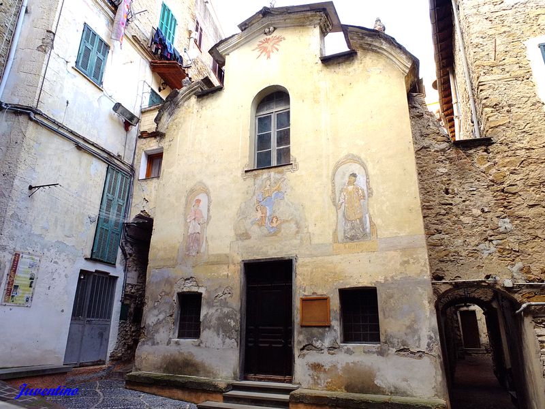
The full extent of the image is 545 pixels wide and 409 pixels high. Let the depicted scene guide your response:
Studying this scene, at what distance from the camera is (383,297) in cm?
671

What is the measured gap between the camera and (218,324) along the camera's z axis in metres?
7.91

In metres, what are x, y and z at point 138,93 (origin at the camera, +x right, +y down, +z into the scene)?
(-4.21, -3.50, 12.07)

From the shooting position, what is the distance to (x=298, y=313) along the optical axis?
731 centimetres

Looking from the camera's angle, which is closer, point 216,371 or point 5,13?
point 216,371

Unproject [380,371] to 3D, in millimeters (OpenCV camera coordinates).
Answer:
(1787, 2768, 6355)

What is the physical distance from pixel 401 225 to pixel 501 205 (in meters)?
1.72

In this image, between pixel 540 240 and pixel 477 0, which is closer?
pixel 540 240

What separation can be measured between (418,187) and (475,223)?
115 centimetres

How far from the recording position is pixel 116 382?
902 centimetres

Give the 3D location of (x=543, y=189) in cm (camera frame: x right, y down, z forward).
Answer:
(464, -26, 656)

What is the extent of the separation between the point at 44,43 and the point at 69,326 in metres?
6.72

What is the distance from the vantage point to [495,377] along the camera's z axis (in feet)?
47.0

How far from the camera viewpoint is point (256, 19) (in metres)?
9.76

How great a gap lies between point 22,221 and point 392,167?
774 centimetres

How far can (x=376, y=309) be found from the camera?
6934mm

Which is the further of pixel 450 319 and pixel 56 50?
pixel 450 319

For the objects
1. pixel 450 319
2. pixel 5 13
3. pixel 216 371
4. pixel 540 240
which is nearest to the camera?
pixel 540 240

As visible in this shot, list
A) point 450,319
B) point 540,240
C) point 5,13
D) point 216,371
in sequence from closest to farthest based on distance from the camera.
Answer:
point 540,240
point 216,371
point 5,13
point 450,319

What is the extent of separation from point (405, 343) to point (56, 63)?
989cm

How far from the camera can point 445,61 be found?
37.4 ft

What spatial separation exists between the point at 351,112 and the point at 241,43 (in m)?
3.89

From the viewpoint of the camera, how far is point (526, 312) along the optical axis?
20.2 feet
